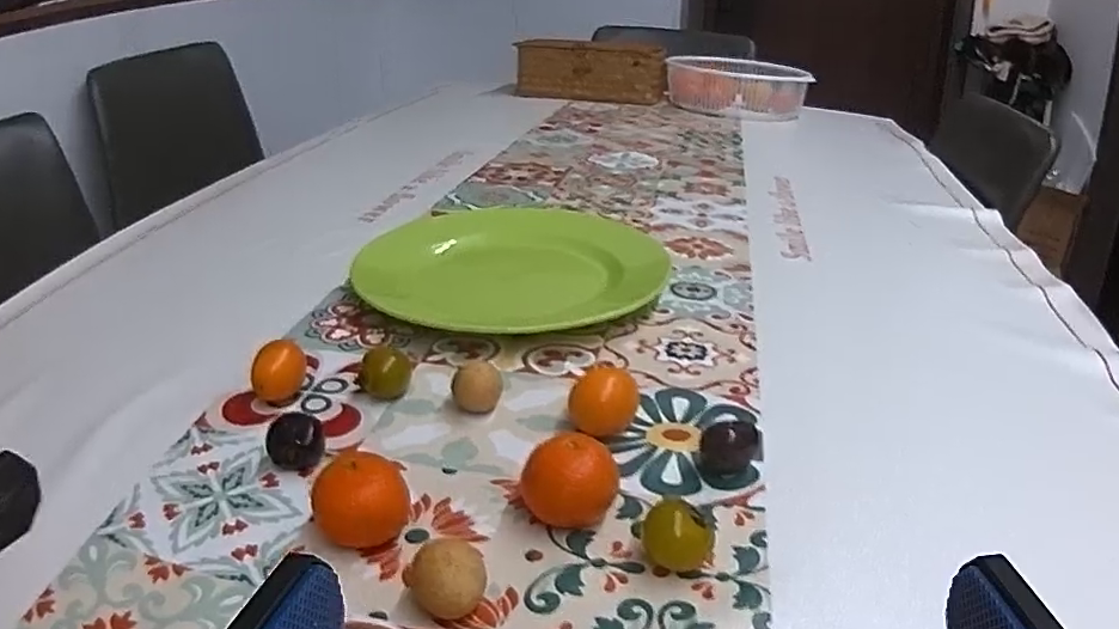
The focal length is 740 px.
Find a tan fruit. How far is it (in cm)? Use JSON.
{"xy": [445, 579], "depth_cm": 23.9}
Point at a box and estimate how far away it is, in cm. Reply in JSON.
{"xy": [591, 71], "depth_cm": 122.9}
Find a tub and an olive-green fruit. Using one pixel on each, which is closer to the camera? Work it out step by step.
Tub: pixel (738, 83), depth ≈ 116.5 cm
Olive-green fruit: pixel (678, 535), depth ≈ 27.0 cm
Depths: 27.0 < 116.5
Closer to the camera: olive-green fruit
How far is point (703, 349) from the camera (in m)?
0.449
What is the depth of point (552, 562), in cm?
28.0
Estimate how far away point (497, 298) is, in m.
0.482
